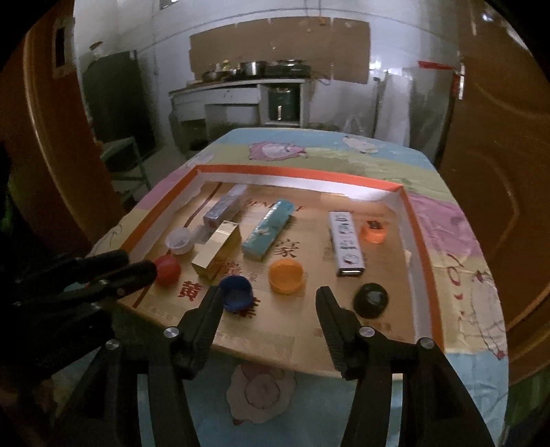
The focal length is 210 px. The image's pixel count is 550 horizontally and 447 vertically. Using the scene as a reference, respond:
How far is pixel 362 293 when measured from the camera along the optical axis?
15.9 centimetres

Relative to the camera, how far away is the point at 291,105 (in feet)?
4.680

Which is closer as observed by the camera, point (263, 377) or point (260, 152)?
point (263, 377)

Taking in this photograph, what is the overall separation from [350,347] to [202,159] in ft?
1.384

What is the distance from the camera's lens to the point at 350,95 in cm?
151.1

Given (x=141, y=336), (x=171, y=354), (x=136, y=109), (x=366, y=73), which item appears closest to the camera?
(x=171, y=354)

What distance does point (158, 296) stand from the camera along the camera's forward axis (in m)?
0.178

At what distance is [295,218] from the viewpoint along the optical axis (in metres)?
0.243

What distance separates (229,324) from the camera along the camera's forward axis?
0.523 ft

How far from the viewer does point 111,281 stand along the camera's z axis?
101 mm

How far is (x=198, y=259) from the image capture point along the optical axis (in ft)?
0.603

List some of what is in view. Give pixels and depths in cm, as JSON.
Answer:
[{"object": "blue cap", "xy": [236, 293], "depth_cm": 16.9}, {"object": "white box", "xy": [346, 238], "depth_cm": 19.8}, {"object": "red cap", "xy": [167, 270], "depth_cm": 18.6}, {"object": "orange cap", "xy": [286, 276], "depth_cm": 17.7}, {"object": "gold box", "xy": [217, 253], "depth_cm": 19.0}, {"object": "teal box", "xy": [269, 228], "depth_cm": 21.5}]

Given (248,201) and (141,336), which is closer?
(141,336)

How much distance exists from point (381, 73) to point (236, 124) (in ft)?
4.838

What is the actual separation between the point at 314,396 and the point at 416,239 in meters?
0.177

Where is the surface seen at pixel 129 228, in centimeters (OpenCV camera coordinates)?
(-19.8, -0.9, 25.0)

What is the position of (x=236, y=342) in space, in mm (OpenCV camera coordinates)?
(-27, 83, 148)

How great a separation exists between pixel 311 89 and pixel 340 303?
191.0 centimetres
